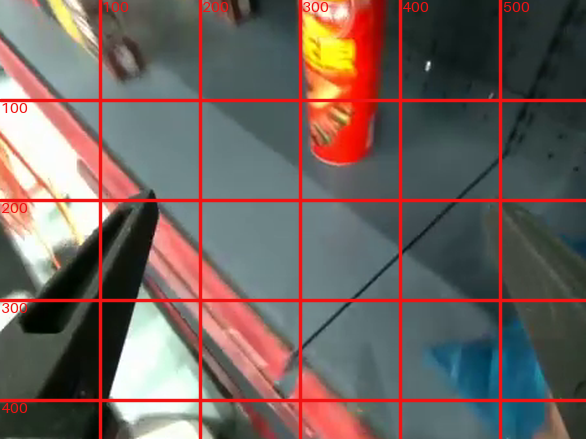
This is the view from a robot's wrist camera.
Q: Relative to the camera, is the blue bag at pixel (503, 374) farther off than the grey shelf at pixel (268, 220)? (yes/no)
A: no
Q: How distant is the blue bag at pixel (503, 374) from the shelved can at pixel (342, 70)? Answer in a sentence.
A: The 3D distance between the shelved can at pixel (342, 70) and the blue bag at pixel (503, 374) comes to 25.9 cm.
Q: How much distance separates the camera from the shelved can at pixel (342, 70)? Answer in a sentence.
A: From the viewpoint of this photo, the shelved can at pixel (342, 70) is 36.2 cm away.
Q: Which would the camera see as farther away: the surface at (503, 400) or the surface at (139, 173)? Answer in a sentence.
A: Comparing how far the surface at (503, 400) and the surface at (139, 173) are from the camera, the farther is the surface at (139, 173).
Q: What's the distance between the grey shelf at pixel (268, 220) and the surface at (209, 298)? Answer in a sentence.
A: The vector from the grey shelf at pixel (268, 220) to the surface at (209, 298) has a length of 9.2 cm.
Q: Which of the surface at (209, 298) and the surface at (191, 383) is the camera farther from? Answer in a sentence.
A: In terms of distance to the camera, between the surface at (209, 298) and the surface at (191, 383) the larger belongs to the surface at (191, 383).
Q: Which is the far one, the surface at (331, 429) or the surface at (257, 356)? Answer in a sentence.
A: Of the pair the surface at (331, 429) and the surface at (257, 356), the one farther out is the surface at (257, 356).
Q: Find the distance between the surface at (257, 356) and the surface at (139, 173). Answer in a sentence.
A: The straight-line distance between the surface at (257, 356) and the surface at (139, 173) is 23.4 cm.
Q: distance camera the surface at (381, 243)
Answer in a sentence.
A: Measured from the camera, the surface at (381, 243) is 37.9 cm away.
